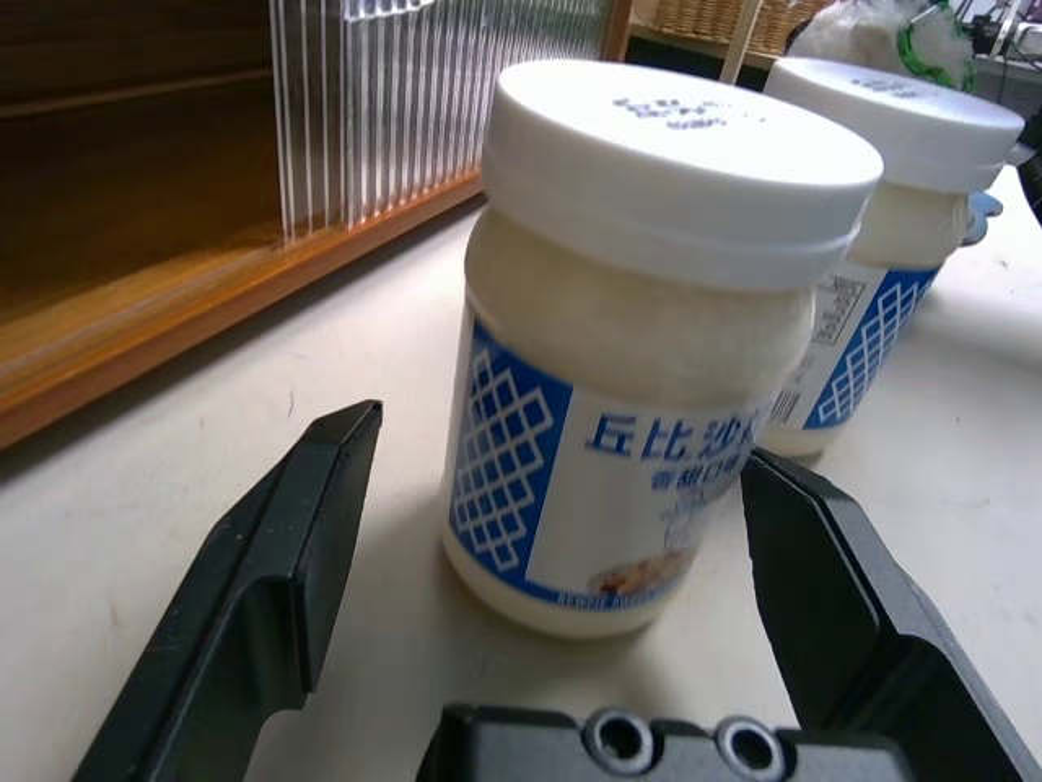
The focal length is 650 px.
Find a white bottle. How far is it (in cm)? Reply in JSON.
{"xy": [648, 251], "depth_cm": 7.8}
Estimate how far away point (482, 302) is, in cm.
9.8
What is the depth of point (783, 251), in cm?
7.9
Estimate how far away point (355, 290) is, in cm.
23.5
